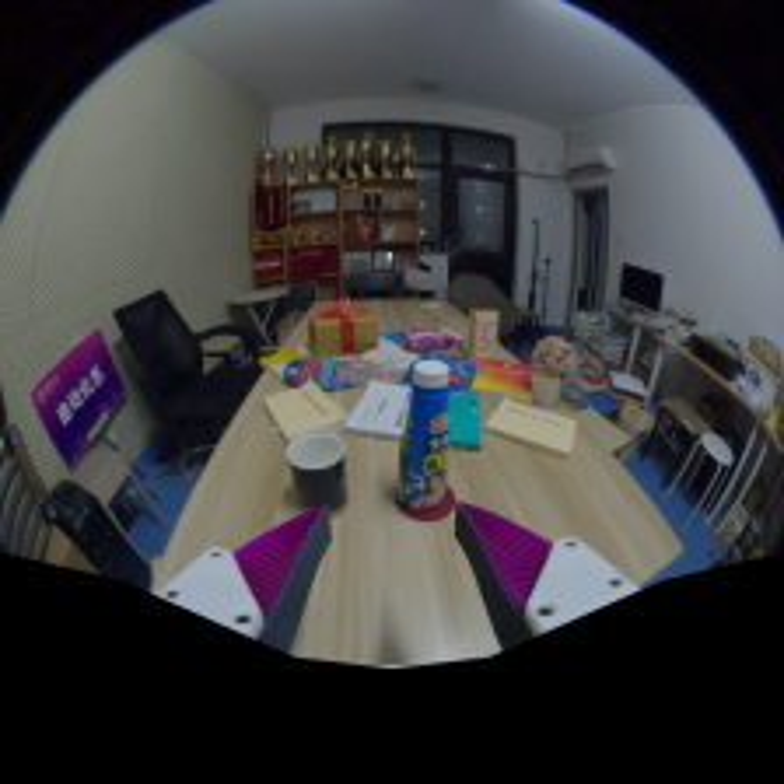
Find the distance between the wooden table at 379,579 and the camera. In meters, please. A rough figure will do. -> Looks like 0.32 m.
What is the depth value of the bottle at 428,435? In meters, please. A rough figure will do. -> The bottle at 428,435 sits about 0.36 m away.
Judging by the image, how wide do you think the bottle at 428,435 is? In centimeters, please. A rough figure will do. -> It measures about 5 cm.
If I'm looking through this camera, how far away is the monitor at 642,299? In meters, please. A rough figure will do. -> Roughly 1.95 m.
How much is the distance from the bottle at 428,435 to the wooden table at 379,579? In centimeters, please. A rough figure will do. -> 19 cm or so.
